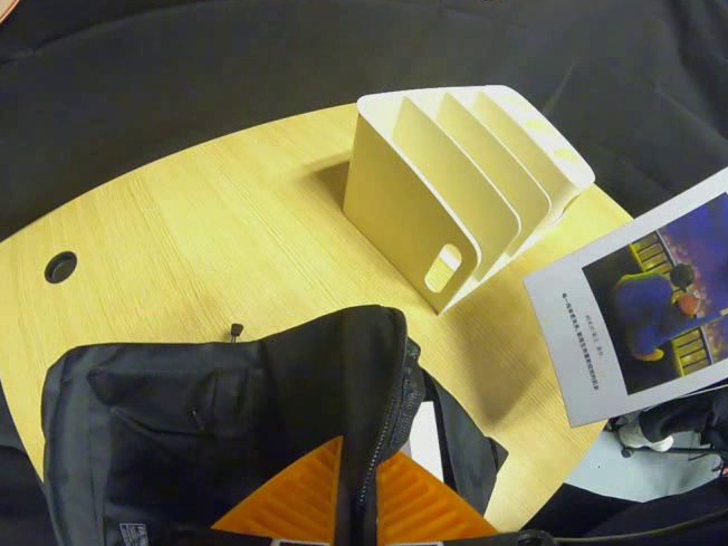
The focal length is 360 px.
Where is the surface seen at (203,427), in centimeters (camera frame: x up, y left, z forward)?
(-16.0, 14.9, 27.9)

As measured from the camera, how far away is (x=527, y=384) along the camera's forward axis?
412 mm

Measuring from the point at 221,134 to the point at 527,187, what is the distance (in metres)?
0.53

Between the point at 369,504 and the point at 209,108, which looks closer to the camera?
the point at 369,504

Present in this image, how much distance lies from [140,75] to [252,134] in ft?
0.93

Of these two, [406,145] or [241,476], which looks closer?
[241,476]

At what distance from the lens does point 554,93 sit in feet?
3.12

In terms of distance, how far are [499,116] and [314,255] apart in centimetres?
40.3

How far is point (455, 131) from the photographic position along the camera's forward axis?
1.617 feet

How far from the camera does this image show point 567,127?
1000mm

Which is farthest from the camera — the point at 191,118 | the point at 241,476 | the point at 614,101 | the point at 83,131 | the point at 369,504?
the point at 614,101

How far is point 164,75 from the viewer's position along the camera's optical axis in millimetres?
383

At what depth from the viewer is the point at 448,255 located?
45.4 centimetres

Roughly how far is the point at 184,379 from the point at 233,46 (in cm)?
52.0

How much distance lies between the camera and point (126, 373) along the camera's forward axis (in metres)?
0.28

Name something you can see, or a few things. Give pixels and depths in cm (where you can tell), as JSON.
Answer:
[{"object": "black schoolbag", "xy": [201, 432], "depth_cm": 27.6}, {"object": "table", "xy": [223, 231], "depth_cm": 47.2}, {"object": "blue-covered book", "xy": [670, 296]}, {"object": "empty white bookshelf", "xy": [463, 187], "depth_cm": 42.4}]

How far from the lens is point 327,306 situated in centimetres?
42.8

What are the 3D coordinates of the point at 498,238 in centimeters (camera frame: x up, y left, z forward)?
(5.2, -16.9, 42.6)
